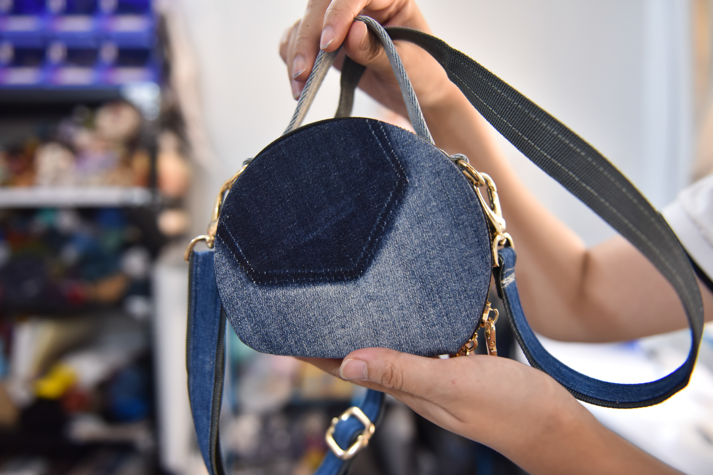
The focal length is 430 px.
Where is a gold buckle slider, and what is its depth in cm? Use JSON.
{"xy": [359, 439], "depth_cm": 25.5}
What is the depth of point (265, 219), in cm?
20.4
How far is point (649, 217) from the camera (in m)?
0.18
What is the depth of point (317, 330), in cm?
20.4
